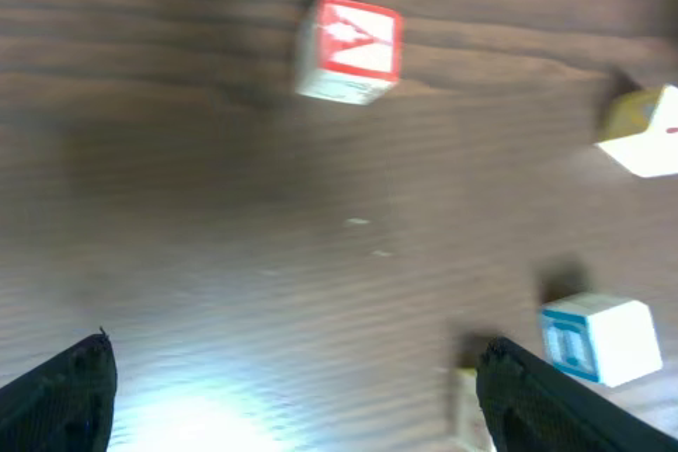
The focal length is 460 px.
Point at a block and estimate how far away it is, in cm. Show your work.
Position in the image: (601, 347)
Opposite edges: (590, 294), (610, 386)
Size in the image = sqrt((610 - 590)**2 + (386 - 294)**2) = 94 px
Real size ~ 4.2 cm
Distance from the camera = focal length * real size / size in the image = 460 * 4.2 / 94 = 20.6 cm
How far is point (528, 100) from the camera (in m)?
0.23
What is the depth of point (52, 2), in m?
0.17
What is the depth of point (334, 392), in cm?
19.0
